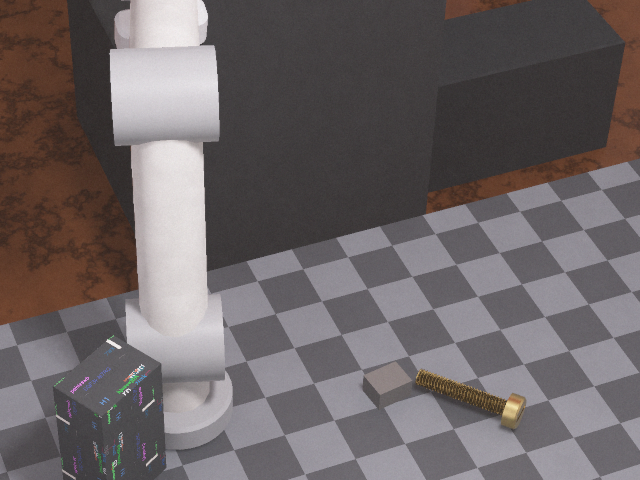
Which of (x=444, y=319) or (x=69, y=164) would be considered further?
(x=69, y=164)

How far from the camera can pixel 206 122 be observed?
1619 millimetres

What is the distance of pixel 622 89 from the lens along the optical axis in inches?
142.65

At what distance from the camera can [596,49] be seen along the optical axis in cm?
327.6

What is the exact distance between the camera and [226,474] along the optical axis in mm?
1825

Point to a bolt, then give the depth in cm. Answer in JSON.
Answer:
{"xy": [476, 397], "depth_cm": 188.5}

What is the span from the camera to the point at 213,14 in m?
2.52

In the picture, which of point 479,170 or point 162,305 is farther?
point 479,170

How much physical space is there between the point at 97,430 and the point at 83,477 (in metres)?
0.10

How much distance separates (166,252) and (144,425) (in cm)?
18.3

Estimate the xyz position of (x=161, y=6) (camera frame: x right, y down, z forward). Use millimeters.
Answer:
(-161, -238, 1735)

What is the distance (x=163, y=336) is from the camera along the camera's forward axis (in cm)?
176.7

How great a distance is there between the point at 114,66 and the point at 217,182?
1139mm

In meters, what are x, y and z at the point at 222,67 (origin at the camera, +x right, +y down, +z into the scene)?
(-0.148, -0.262, 2.591)

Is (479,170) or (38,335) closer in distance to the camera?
(38,335)

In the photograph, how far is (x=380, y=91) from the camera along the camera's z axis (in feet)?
9.03

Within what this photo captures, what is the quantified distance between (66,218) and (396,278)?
4.435 feet

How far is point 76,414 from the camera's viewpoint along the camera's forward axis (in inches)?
66.58
